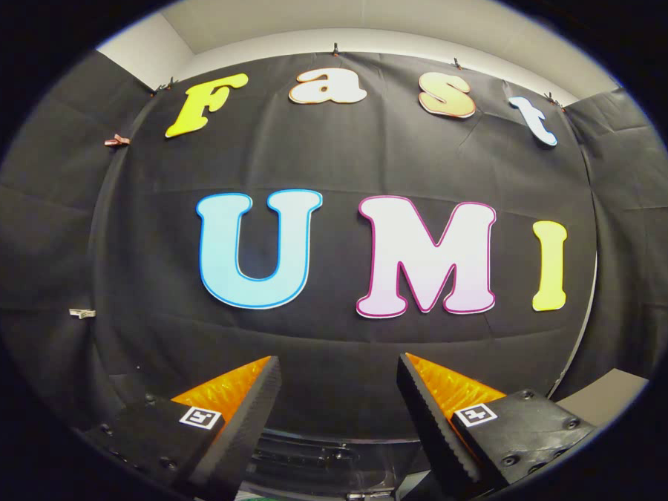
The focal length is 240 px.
> How far away from the viewer does point (489, 299) sit, in metres?
0.499 m
> How far away from the viewer does the booth wall at (335, 167) sit, in metres?
0.560 m
> How far away from the viewer does point (446, 331) sit, in metres?
0.496 m
> How far away from the viewer does point (550, 265) sit, in metres?
0.494 m
> How far away from the viewer does point (278, 318) sit, in metres?
0.515 m
> How far away from the viewer does point (318, 110) sit, in metres?
0.588 m
> Please give distance of point (318, 110) from the booth wall at (335, 167). In metres, please.
0.234 m
> Work out how far point (355, 346) is from the camera's viewpoint. In metres, please.
0.500 m
